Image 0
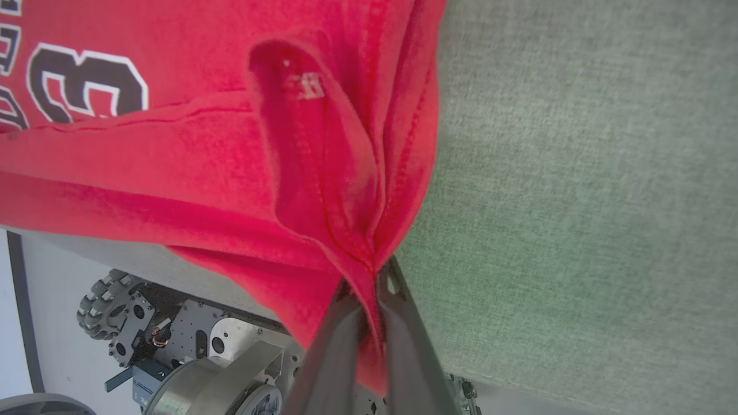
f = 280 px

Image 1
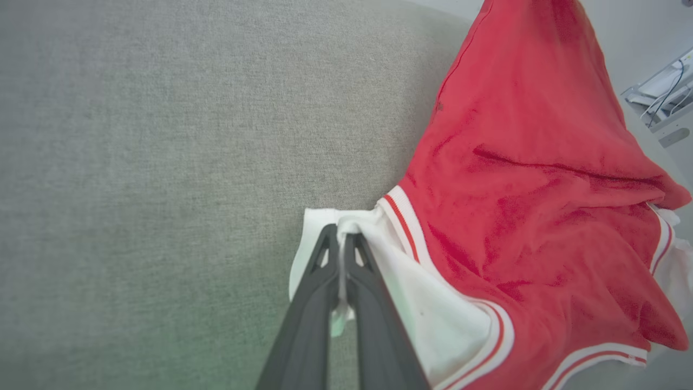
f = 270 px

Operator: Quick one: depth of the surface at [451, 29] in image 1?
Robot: 287 millimetres.
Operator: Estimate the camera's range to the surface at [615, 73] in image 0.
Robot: 82 millimetres.
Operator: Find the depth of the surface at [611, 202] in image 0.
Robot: 90 millimetres.
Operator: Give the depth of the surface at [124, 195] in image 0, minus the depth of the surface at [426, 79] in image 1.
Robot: -89 millimetres.
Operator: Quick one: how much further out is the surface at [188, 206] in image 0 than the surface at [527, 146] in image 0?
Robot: 36 millimetres.
